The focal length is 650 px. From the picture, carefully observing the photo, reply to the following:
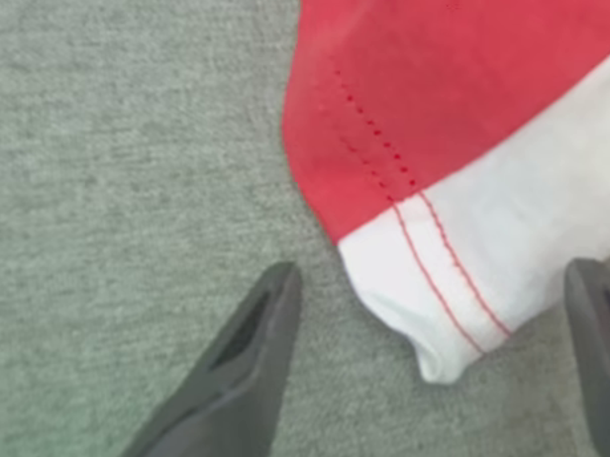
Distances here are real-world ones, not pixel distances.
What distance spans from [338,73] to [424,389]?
5.3 cm

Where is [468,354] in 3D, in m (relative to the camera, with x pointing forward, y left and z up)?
(0.098, -0.026, -0.020)

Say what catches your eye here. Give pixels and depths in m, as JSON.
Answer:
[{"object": "garment", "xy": [532, 23], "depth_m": 0.110}]

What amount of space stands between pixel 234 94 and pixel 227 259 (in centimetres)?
3.1

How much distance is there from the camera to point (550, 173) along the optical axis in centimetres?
10.5

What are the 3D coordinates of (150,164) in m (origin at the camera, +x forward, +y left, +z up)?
(0.109, 0.023, 0.010)

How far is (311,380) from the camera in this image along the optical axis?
0.322 ft

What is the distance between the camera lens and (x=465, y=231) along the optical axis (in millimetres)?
103

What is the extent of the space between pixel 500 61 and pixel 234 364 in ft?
0.213

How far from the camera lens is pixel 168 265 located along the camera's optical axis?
101 millimetres

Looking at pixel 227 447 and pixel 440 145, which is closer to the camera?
pixel 227 447

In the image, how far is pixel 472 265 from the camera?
0.333ft

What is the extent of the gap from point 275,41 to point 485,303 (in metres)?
0.062

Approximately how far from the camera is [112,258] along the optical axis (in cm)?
10.1

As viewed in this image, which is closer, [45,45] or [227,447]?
[227,447]

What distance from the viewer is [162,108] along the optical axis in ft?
0.374

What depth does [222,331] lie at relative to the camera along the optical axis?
0.091 meters
